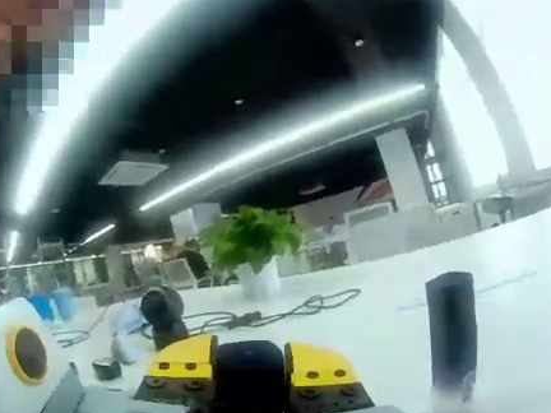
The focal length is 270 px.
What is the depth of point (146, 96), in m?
2.516
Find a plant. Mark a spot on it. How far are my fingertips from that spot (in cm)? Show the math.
Where the fingertips would meet: pixel (285, 323), depth ≈ 12.8 cm
Plant: pixel (253, 235), depth ≈ 85.6 cm
Ahead = object depth - fingertip depth = 85.6 - 12.8 = 72.8 cm
Right of the fingertips ≈ -4.3 cm
Down from the fingertips ≈ 1.5 cm
Total distance = √(ahead² + right² + down²) = √(72.8² + (-4.3)² + 1.5²) = 72.9 cm
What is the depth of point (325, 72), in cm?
288.3
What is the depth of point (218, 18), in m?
1.846
